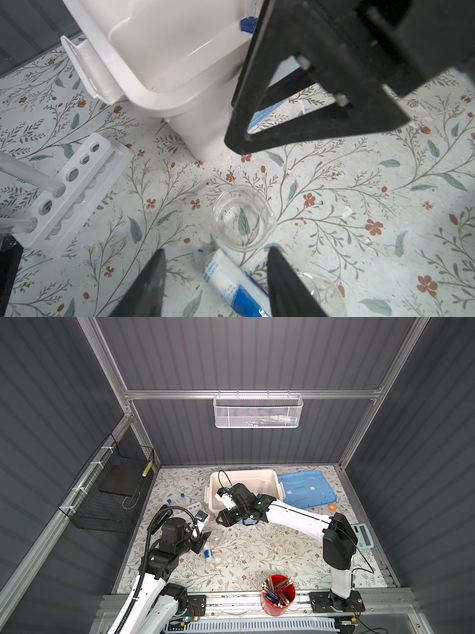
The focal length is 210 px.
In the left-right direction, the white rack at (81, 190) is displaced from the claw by 167 millimeters left.
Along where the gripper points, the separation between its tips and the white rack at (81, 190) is 147 millimeters.
